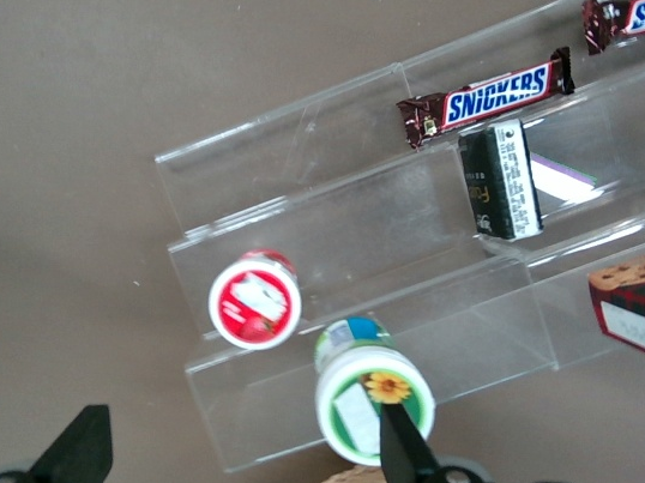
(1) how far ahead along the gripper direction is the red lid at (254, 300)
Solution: Close to 12.4 centimeters.
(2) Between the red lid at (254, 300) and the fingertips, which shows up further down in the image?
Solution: In the image, the fingertips appear further down.
